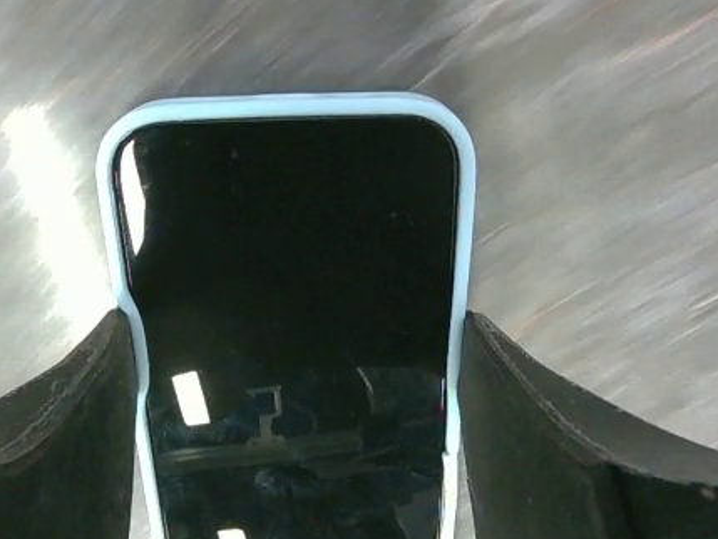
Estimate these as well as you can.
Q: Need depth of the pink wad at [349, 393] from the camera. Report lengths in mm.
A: I'd need a view that shows the pink wad, and this one doesn't.
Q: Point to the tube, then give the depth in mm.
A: I'd need a view that shows the tube, and this one doesn't.
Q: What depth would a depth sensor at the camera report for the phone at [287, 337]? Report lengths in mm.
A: approximately 142 millimeters
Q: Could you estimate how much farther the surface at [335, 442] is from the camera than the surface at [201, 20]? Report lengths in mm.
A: approximately 29 millimeters
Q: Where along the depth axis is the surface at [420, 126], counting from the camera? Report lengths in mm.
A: approximately 124 millimeters
